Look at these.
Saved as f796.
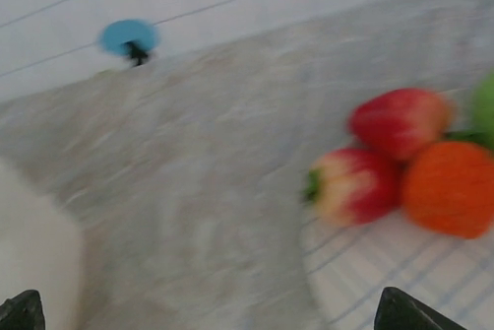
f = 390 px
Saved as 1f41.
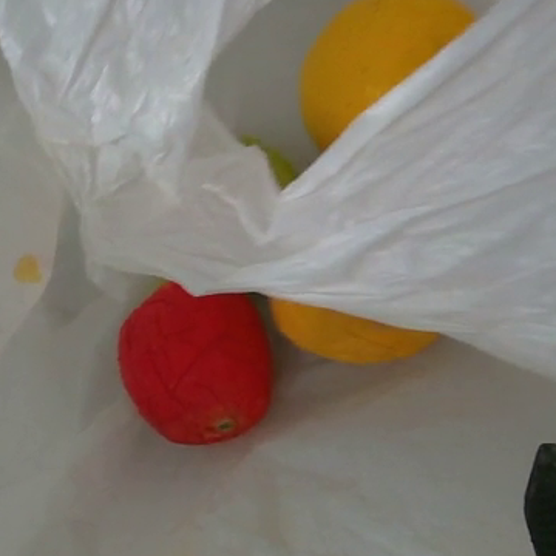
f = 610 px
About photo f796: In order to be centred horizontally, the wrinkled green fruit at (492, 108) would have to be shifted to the left.
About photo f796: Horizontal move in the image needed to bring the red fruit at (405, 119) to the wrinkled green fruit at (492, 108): right.
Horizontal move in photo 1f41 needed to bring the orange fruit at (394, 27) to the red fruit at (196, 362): left.
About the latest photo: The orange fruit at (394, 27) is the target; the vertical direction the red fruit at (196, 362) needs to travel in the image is up.
